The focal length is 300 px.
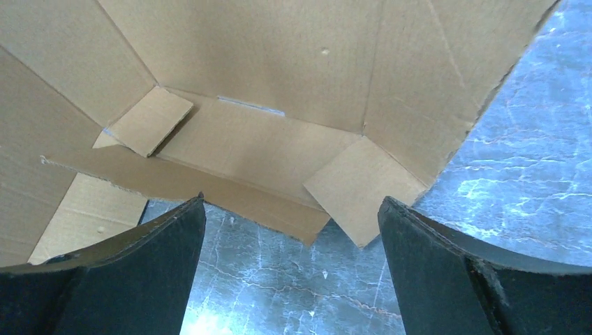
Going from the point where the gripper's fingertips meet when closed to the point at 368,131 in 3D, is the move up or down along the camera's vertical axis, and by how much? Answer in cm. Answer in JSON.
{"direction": "up", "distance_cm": 4.1}

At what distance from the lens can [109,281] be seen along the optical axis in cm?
7.2

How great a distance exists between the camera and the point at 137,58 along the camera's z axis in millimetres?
233

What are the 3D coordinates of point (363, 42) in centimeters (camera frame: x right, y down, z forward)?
(3.2, -5.9, 14.1)

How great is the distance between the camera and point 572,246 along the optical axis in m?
0.17

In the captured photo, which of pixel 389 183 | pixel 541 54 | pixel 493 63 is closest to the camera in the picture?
pixel 493 63

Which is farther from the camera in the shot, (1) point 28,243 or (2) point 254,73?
(1) point 28,243

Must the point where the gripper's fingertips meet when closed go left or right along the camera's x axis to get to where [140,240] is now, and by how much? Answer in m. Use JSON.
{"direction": "left", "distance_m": 0.045}

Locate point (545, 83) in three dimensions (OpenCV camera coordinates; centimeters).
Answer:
(17.5, -5.9, 20.9)

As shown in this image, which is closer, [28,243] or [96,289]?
[96,289]

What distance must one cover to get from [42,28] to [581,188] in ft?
1.11

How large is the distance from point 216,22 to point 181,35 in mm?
35

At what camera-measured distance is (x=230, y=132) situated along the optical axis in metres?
0.23

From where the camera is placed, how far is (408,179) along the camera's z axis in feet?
0.63

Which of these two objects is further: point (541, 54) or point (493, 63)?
point (541, 54)

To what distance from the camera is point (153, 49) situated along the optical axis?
21.7cm

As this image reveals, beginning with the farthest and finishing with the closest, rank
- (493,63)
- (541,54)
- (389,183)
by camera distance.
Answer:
(541,54)
(389,183)
(493,63)

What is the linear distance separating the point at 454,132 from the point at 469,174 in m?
0.07

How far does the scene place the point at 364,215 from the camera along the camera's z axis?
18.5 centimetres

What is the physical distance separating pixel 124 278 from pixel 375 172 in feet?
0.51

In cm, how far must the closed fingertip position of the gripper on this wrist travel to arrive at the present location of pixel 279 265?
6.5

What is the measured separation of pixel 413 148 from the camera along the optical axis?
0.17 meters

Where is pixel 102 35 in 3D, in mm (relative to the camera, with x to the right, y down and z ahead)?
(-131, -91, 205)

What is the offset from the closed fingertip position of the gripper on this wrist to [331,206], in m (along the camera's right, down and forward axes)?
(0.025, 0.008, 0.042)

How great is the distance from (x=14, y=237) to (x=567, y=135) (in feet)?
1.26

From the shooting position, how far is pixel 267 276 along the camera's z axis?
19.4 centimetres

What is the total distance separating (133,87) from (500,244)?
0.29m
